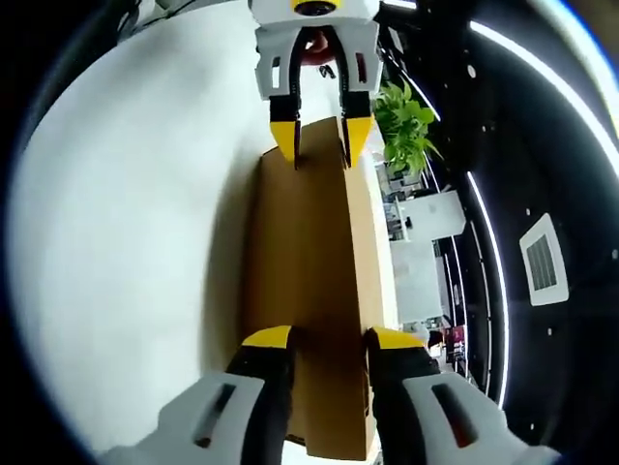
1. depth from camera for the surface at 358,386
Roughly is fine.
Around 9 centimeters.
2. Which one is more in the foreground, the surface at 405,195 or the surface at 173,116?
The surface at 173,116.
3. How far would I have to move to get from the surface at 266,161 to the surface at 221,185 in a straight line? Roughly is fine.
Around 7 centimeters.
4. Does the camera see the surface at 221,185 at a greater distance than the surface at 266,161?
No.
5. how far between the surface at 405,195 and the surface at 173,116
Roughly is fine.
Around 608 centimeters.
6. camera to the surface at 183,350 distance pls
Roughly is fine.
Around 10 centimeters.
7. Depth estimate for the surface at 329,165, please. Roughly is fine.
Around 16 centimeters.
8. Estimate how far the surface at 329,165 lies from the surface at 183,350 in the physical scene. Roughly is fine.
Around 19 centimeters.
